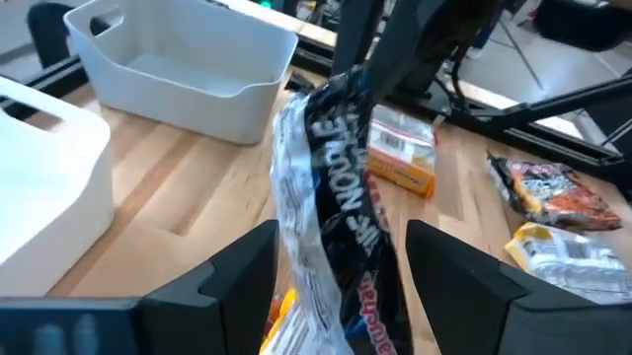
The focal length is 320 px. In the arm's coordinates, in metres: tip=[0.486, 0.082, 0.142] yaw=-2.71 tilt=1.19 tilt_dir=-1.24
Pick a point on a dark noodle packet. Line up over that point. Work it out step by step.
Dark noodle packet: pixel (341, 198)
Spot straight below the gripper: (347, 235)
Error right in the picture ≈ -0.006 m
Error up in the picture ≈ 0.003 m
Picture right, in the arm's axes = (cos(yaw), sin(yaw)) = (cos(-2.71), sin(-2.71)) = (-0.908, -0.418)
Picture up, in the arm's axes = (-sin(yaw), cos(yaw)) = (0.418, -0.908)
Move = error right × picture right + error up × picture up = -0.006 × (-0.908, -0.418) + 0.003 × (0.418, -0.908) = (0.007, 0.000) m
Target = tip + move = (0.486, 0.082) + (0.007, 0.000) = (0.493, 0.082) m
Length of the move = √(0.007² + 0.000²) = 0.007 m
Lined up to begin with (within 0.02 m)? 0.007 < 0.02, so yes
